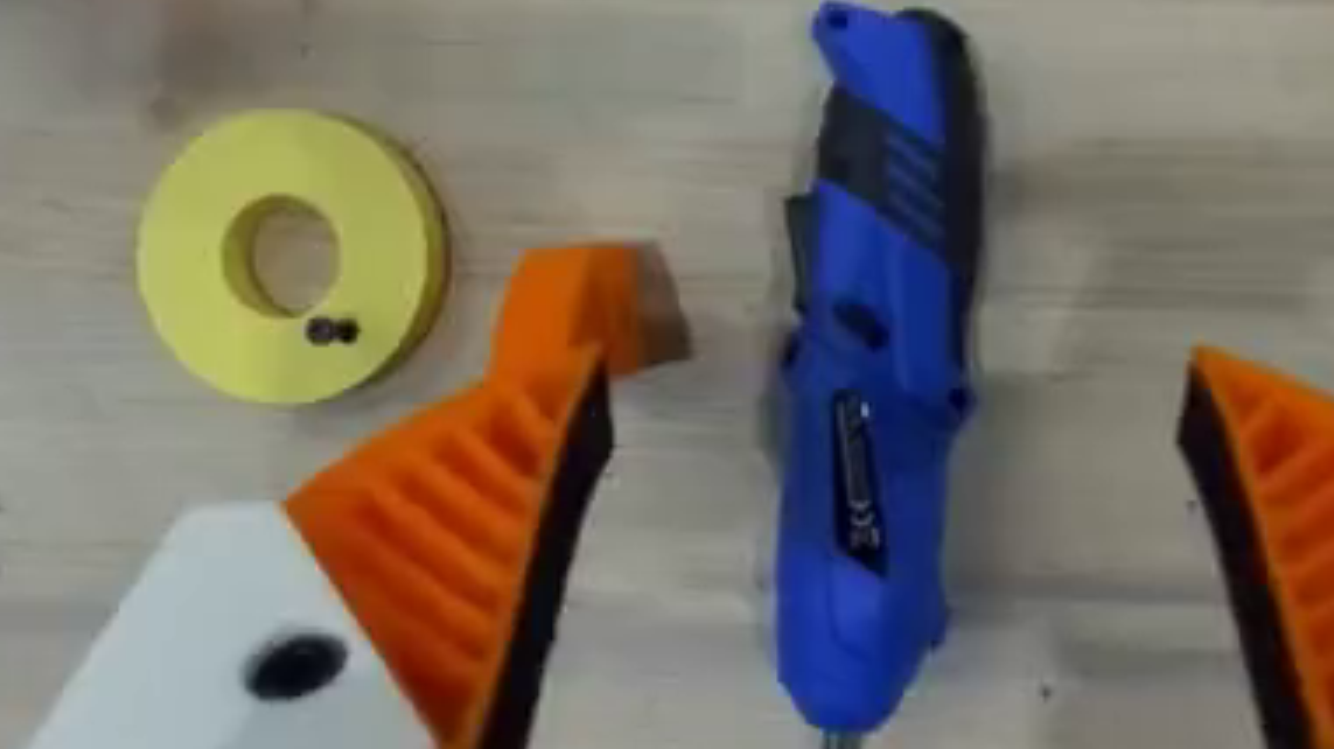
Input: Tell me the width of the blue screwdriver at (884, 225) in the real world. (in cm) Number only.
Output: 5.2
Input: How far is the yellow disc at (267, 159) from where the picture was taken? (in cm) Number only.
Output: 37.9
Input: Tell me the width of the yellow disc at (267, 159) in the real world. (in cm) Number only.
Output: 9.2
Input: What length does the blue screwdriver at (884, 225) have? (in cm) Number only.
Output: 19.8
